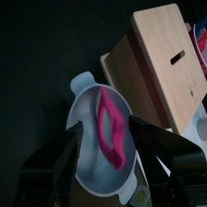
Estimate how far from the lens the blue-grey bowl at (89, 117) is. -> 0.230 m.
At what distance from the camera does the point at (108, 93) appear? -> 0.210 m.
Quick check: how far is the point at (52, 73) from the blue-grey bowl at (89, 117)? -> 0.088 m.
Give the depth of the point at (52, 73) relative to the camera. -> 0.222 m.
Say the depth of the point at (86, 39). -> 0.271 m.
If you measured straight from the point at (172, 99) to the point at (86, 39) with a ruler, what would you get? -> 0.191 m.
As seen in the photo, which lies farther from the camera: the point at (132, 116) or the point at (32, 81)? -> The point at (32, 81).
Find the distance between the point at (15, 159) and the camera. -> 0.175 m.
